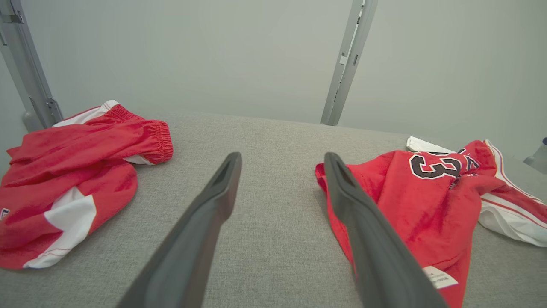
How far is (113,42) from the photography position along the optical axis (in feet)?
2.001

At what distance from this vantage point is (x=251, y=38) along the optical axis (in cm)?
63.7

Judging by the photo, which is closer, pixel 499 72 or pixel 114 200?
pixel 114 200

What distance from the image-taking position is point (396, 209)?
0.796 ft

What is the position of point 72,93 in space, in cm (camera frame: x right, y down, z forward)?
(-68.0, -18.3, 67.7)

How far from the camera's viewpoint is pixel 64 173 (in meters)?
0.209

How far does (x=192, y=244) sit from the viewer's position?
0.062 metres

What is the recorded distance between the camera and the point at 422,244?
221 millimetres

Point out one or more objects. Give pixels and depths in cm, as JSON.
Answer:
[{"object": "shorts", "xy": [72, 171], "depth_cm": 21.5}]

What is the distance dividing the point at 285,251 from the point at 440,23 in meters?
0.858

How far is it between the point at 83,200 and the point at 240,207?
0.149 m

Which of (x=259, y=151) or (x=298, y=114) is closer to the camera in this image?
(x=259, y=151)

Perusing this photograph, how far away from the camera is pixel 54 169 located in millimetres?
201

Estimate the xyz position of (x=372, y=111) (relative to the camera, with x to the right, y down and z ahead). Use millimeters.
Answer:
(382, -141, 801)

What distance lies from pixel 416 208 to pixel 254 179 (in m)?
0.204

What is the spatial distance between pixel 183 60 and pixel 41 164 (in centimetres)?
53.2

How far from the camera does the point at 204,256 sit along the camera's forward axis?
64mm

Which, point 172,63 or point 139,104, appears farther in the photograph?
point 139,104
